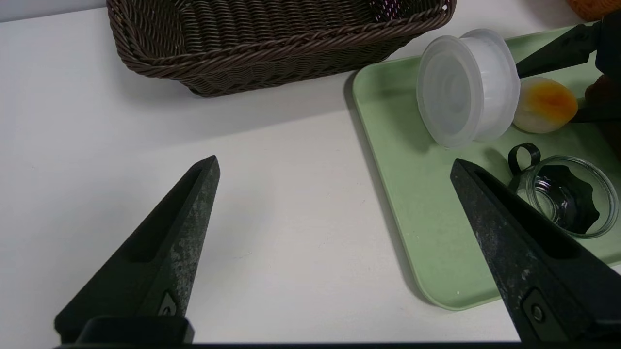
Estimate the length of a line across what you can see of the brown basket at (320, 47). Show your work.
Actual size ≈ 26.3 cm
Edges: (117, 48), (398, 48)
Size in pixels = 398 − 117 = 281 px
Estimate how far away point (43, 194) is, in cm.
31.4
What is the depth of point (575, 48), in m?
0.26
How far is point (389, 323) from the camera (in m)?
0.28
